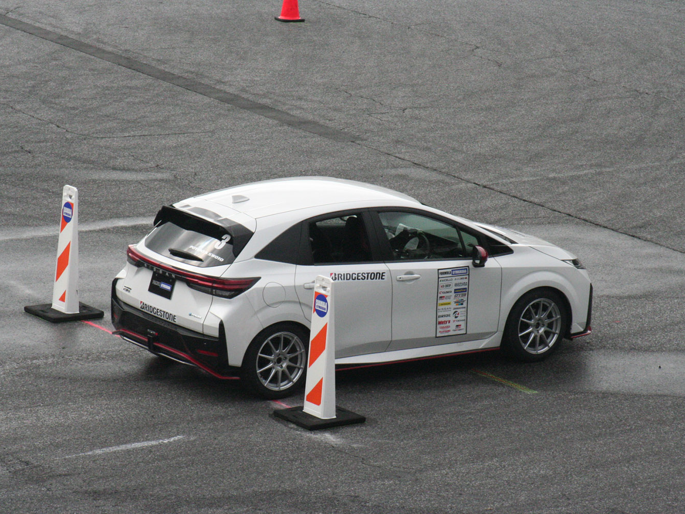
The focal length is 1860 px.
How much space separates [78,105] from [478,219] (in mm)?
11318

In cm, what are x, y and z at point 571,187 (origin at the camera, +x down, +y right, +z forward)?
(-119, 391, 3188)

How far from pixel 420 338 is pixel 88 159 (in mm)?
15674

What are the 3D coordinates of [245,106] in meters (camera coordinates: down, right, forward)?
(-3.04, -1.97, 37.71)

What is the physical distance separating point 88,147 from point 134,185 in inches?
137

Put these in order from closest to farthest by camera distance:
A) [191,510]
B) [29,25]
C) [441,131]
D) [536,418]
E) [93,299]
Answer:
[191,510], [536,418], [93,299], [441,131], [29,25]

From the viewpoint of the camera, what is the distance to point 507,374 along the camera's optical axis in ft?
56.8

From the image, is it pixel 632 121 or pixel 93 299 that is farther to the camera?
pixel 632 121

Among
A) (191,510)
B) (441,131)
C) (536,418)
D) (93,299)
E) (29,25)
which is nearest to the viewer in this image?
(191,510)

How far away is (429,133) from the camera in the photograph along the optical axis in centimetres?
3638

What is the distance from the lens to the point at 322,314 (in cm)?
1449

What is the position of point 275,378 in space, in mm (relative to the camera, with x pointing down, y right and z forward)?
(1002, -553, 15427)

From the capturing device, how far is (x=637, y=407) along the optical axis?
52.3ft

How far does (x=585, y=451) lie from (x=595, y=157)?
21.7m

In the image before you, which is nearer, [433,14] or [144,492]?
[144,492]

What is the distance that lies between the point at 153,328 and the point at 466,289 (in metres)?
3.02

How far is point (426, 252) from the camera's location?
16660 millimetres

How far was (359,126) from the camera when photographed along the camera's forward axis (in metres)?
36.6

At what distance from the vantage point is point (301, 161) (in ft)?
106

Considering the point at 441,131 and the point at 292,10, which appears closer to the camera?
the point at 441,131

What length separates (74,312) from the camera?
18895mm

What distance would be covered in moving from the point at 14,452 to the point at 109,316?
6.37 m

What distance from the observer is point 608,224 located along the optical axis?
28.6 metres
